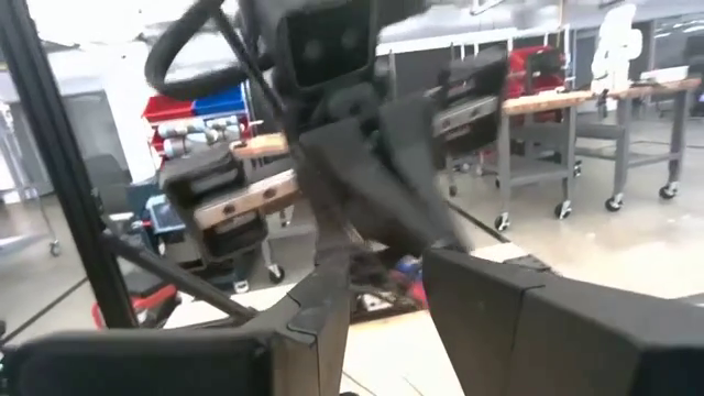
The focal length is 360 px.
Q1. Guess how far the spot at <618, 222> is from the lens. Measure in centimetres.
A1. Maybe 275.9 centimetres.

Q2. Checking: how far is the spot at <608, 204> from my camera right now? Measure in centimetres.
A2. 302.2 centimetres, roughly.

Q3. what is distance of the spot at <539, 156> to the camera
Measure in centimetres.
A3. It's about 351.9 centimetres away.

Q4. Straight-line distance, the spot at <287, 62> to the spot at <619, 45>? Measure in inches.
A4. About 136.2 inches, straight-line.

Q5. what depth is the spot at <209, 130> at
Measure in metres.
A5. Its depth is about 2.568 metres.

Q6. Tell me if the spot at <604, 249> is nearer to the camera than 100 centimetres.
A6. no

